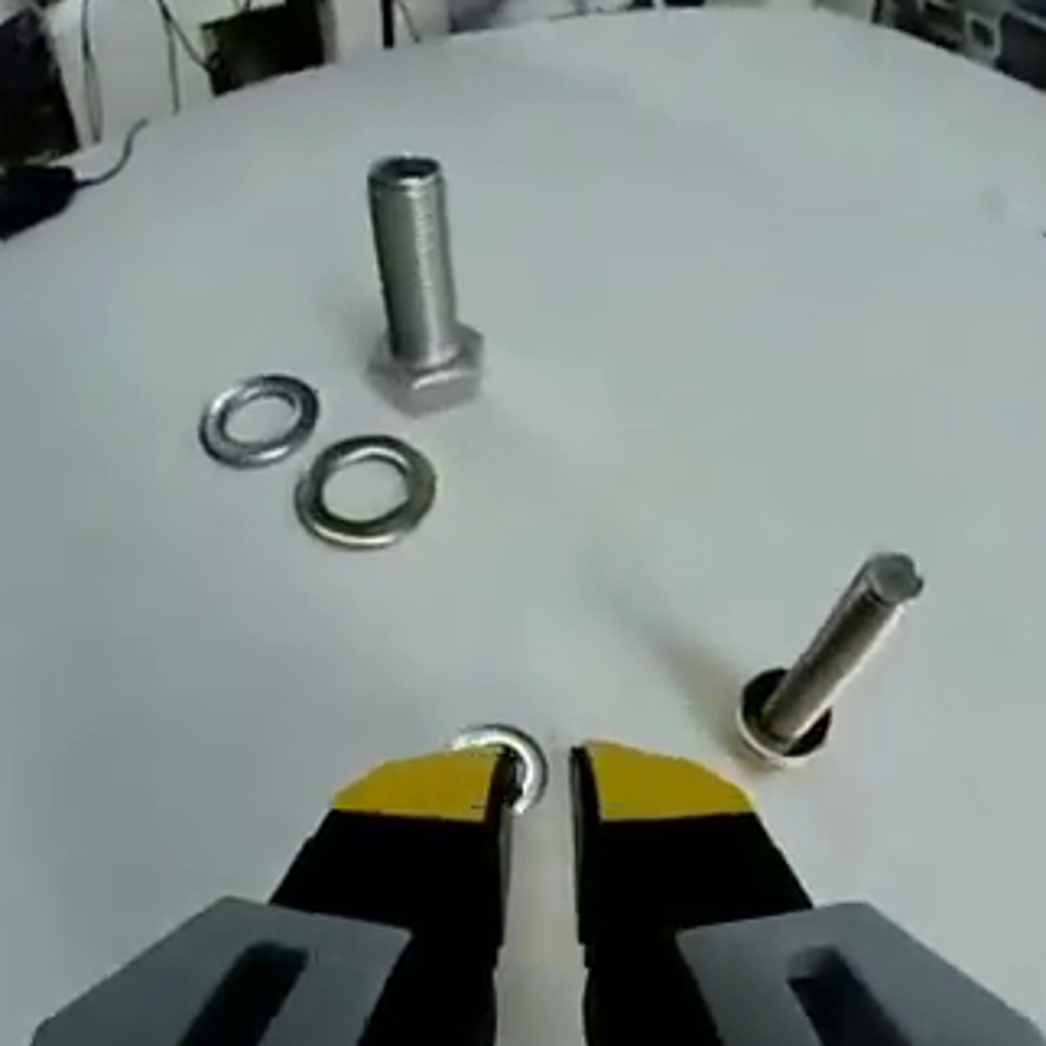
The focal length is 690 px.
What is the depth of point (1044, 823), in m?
0.10
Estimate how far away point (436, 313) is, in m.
0.18
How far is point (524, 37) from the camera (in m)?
0.52
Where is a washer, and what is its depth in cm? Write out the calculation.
Pixel: (375, 446)
Endpoints: (297, 492), (433, 492)
Size in the image = 433 − 297 = 136 px
Real size ≈ 3.5 cm
Distance from the camera = focal length × real size ÷ size in the image = 690 × 3.5 ÷ 136 = 17.8 cm
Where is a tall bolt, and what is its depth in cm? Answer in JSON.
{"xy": [423, 365], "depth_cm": 18.4}
